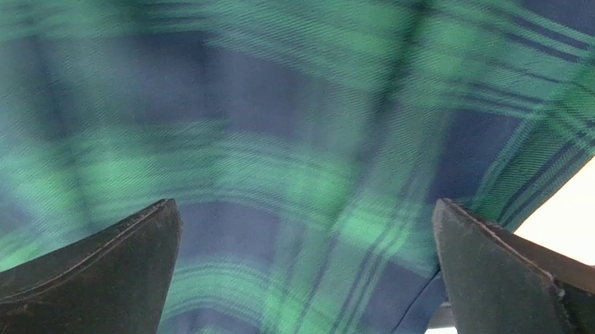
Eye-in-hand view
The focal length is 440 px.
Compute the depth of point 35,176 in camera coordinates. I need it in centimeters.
22.5 centimeters.
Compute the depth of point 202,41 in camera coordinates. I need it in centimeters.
18.3 centimeters.
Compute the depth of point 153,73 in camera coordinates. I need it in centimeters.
19.3 centimeters.
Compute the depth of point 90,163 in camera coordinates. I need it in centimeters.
22.1 centimeters.
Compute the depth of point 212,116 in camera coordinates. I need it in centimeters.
20.3 centimeters.
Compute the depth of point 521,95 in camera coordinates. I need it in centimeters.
17.7 centimeters.
